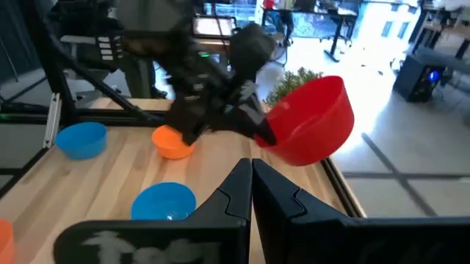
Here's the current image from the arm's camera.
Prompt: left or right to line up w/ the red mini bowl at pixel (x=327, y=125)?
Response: right

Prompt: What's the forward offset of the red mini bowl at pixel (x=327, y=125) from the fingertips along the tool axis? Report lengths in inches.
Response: 4.3 inches

